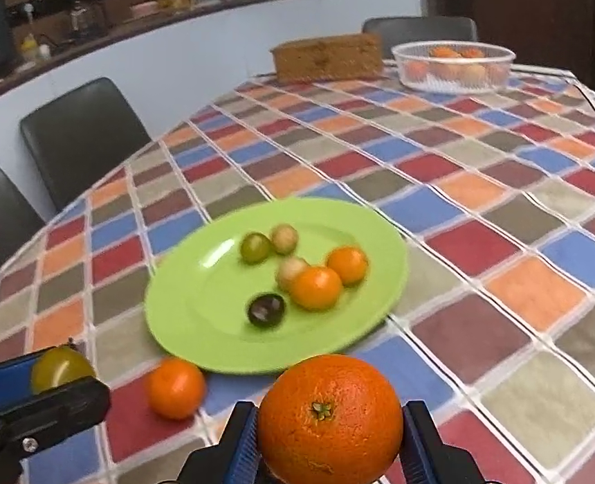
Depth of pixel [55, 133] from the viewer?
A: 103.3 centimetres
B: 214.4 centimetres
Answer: A: 103.3 centimetres
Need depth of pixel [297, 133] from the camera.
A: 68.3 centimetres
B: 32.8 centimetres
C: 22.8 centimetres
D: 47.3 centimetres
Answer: A: 68.3 centimetres
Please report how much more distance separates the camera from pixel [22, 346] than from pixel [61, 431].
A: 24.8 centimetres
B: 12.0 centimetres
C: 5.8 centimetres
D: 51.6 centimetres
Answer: A: 24.8 centimetres
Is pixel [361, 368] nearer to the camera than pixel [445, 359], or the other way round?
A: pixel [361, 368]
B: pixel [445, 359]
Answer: A: pixel [361, 368]
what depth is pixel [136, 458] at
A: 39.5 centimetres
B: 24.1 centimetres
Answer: B: 24.1 centimetres
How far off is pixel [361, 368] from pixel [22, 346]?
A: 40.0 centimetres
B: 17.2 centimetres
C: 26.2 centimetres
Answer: A: 40.0 centimetres
